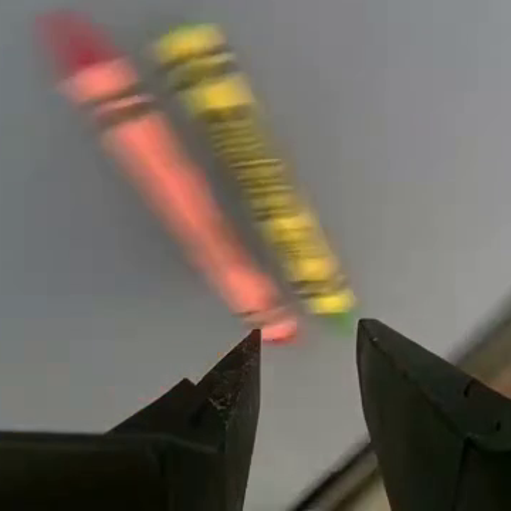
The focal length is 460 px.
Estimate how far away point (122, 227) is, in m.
0.108
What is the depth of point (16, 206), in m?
0.099
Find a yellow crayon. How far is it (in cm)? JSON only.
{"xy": [254, 162], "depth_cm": 10.9}
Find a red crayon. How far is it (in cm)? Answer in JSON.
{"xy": [169, 169], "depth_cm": 10.3}
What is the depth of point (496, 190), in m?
0.138
